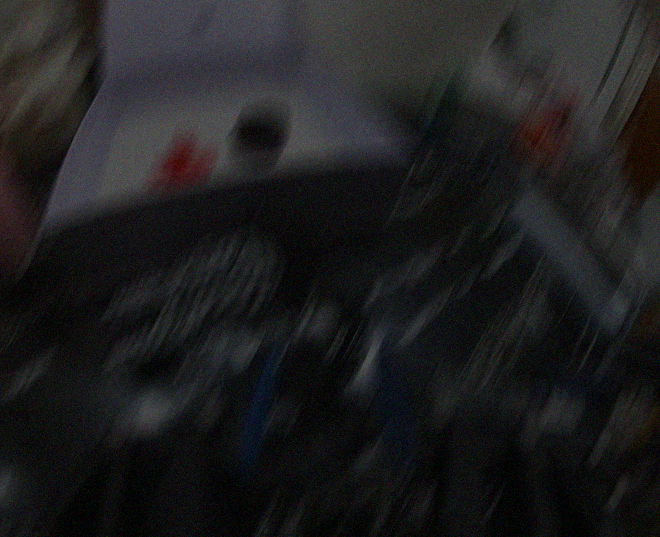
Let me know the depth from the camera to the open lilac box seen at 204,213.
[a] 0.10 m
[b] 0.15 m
[b]
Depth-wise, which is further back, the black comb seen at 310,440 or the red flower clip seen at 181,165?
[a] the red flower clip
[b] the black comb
[a]
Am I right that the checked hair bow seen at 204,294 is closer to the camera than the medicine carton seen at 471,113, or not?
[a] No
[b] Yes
[b]
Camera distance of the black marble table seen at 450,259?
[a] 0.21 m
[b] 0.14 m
[a]
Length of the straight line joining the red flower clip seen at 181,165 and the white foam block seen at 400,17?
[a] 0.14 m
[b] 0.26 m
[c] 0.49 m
[b]
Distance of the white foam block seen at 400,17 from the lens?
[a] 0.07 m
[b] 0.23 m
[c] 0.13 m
[b]
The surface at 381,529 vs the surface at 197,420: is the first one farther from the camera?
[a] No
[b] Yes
[b]
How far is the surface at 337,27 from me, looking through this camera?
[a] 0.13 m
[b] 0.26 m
[b]
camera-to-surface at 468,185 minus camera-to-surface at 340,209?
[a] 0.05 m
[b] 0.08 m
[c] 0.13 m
[b]
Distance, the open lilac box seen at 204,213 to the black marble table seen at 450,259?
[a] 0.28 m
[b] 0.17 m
[b]
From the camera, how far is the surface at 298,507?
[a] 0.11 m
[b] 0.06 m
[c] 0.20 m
[a]
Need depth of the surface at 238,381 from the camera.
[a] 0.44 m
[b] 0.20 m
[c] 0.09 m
[c]
